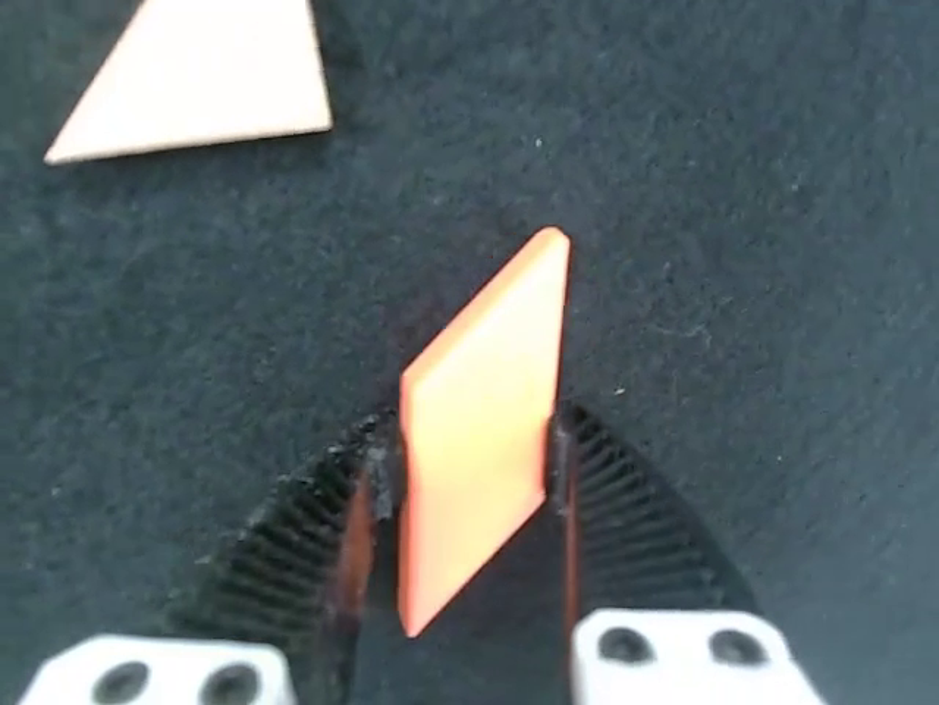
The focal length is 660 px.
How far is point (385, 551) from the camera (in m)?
0.123
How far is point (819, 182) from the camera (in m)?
0.122
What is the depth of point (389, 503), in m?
0.111
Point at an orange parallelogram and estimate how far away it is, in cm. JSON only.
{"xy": [484, 413], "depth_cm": 11.4}
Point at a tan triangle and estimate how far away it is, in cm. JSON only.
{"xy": [206, 81], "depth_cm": 8.4}
